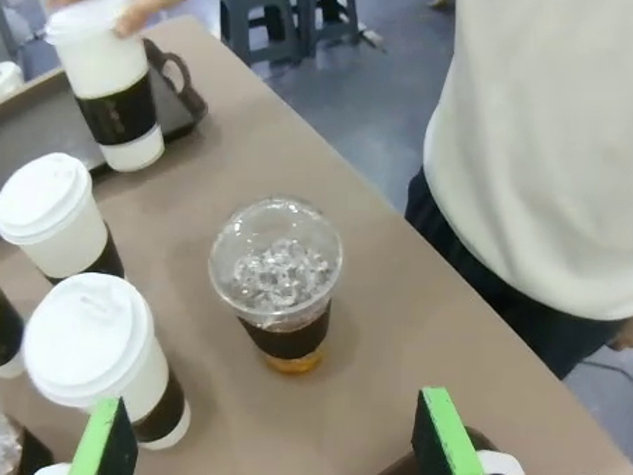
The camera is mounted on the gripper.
**Question:** Determine whether point (478, 74) is positioned at a distance of less than 67 centimeters from the camera.
(A) No
(B) Yes
**Answer:** B

**Question:** Based on this photo, what's the distance between point (419, 130) and point (196, 383)?
(A) 173.3 centimeters
(B) 79.6 centimeters
(C) 36.6 centimeters
**Answer:** A

**Question:** I want to know how far point (101, 34) is from the camera.
(A) 38.1 centimeters
(B) 25.6 centimeters
**Answer:** A

**Question:** distance from point (421, 109) to point (320, 333)?
(A) 50.4 centimeters
(B) 77.9 centimeters
(C) 185.7 centimeters
(D) 120.3 centimeters
**Answer:** C

**Question:** Depth reading at point (320, 333)?
(A) 22.8 centimeters
(B) 38.7 centimeters
**Answer:** B

**Question:** How much is the distance from point (334, 245) to point (478, 74)?
(A) 43.9 centimeters
(B) 12.2 centimeters
(C) 23.2 centimeters
(D) 6.5 centimeters
**Answer:** C

